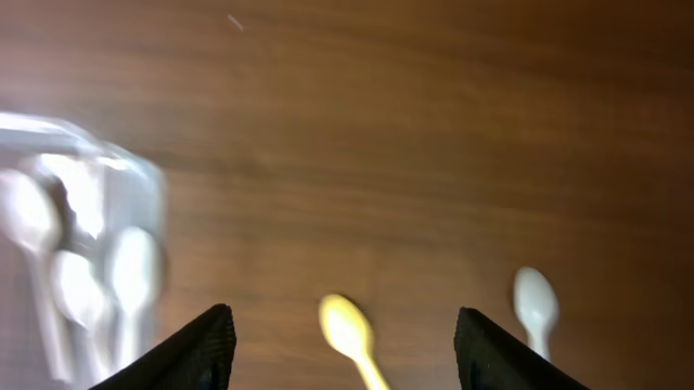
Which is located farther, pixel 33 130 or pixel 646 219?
pixel 646 219

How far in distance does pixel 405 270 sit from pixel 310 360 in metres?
0.109

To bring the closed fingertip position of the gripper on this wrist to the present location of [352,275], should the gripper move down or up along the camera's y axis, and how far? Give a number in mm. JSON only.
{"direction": "down", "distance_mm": 34}

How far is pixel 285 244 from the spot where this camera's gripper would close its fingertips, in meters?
0.204

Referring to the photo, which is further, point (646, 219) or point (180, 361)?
point (646, 219)

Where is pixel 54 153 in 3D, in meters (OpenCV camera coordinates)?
(-0.234, -0.033, 0.282)

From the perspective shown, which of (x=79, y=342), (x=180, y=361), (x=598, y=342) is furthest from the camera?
(x=598, y=342)

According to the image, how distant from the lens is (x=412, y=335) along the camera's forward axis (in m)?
0.297

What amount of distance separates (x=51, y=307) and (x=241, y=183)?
7.11 inches

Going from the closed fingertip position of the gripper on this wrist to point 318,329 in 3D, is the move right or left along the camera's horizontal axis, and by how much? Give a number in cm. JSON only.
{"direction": "left", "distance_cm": 2.1}

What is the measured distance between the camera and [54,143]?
282mm

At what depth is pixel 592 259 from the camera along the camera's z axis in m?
0.309

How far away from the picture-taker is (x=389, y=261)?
298mm

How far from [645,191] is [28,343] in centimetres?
53.9

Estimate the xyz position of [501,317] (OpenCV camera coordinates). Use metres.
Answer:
(0.136, 0.107, 0.302)

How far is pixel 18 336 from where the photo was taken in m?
0.279

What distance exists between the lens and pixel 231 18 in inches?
11.56

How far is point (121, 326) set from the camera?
0.283 meters

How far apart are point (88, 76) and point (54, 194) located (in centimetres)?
10.0

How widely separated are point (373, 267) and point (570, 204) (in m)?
0.184

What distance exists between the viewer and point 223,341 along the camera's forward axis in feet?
0.289

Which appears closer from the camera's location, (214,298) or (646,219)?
(214,298)

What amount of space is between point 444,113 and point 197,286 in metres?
0.253

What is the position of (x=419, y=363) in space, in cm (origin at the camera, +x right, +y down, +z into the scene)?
(6.4, 14.4, 29.7)

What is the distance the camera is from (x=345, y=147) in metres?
0.297

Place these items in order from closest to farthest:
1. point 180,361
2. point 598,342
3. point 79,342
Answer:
point 180,361 < point 79,342 < point 598,342

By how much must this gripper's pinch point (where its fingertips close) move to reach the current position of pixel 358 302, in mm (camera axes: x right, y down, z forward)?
(12, 57, 200)
